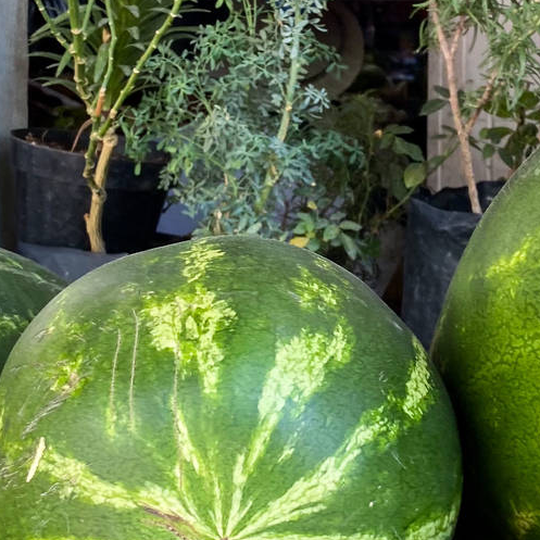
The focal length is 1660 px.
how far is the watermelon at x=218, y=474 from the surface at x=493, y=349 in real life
About 6.0 inches.
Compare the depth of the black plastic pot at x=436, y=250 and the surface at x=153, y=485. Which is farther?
The black plastic pot at x=436, y=250.
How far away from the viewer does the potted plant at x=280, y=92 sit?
About 54.9 inches.
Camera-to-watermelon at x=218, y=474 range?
About 28.5 inches.
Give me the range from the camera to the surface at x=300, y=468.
About 28.7 inches.
